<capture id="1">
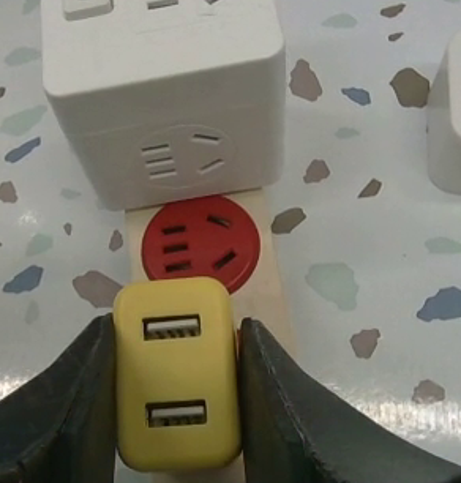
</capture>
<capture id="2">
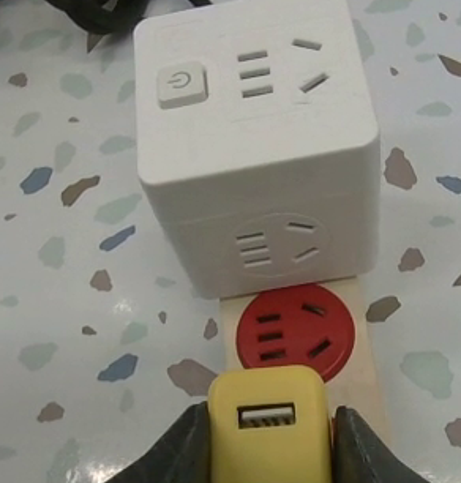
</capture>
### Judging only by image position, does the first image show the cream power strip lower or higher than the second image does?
higher

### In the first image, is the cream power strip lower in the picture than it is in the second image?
no

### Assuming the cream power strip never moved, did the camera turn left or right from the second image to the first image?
right

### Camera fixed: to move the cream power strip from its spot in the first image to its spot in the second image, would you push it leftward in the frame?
no

